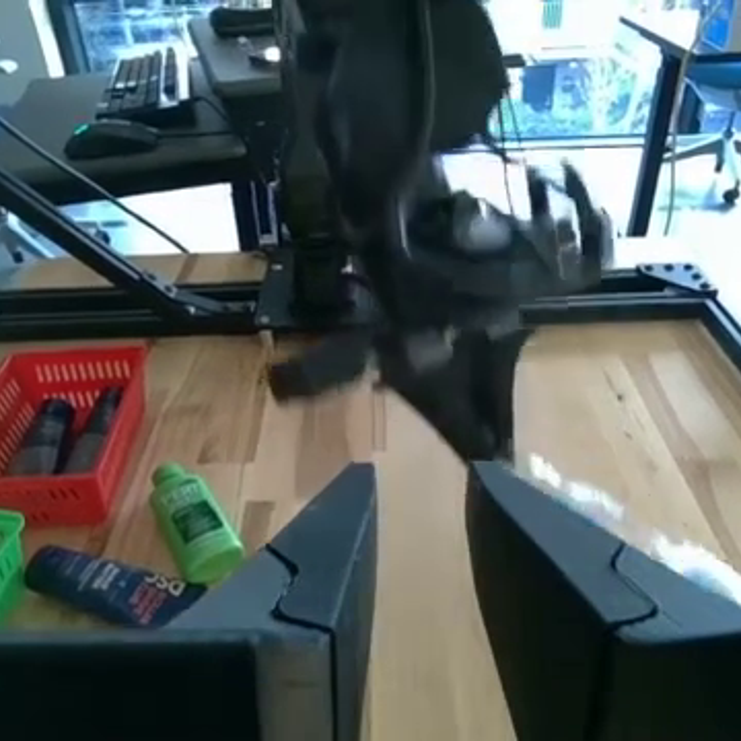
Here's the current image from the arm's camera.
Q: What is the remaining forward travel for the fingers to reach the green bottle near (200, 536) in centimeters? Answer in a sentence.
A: The green bottle near (200, 536) is 25.3 centimeters ahead.
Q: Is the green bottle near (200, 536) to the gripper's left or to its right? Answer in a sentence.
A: For the green bottle near (200, 536), it's left.
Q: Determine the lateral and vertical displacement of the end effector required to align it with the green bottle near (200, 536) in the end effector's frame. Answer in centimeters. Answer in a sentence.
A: It's 11.5 centimeters to the left and 18.6 centimeters down.
